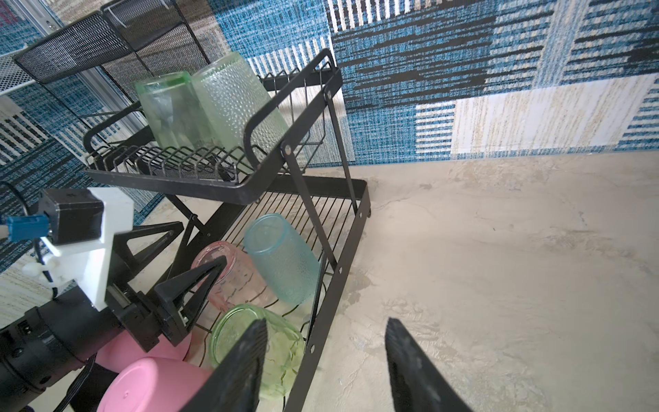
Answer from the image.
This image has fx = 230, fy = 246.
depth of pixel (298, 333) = 28.8 cm
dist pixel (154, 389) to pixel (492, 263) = 41.0 cm
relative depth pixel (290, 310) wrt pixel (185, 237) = -6.8 cm
